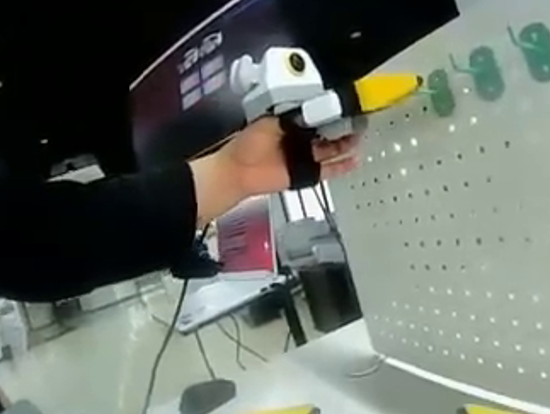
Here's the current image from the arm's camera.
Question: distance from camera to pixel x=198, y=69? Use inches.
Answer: 33

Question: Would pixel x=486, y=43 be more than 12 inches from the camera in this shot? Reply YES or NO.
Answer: NO.

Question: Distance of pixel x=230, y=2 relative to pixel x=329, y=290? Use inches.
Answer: 91

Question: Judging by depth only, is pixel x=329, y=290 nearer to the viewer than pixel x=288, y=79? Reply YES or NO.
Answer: NO.

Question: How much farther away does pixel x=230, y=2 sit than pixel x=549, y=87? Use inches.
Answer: 23

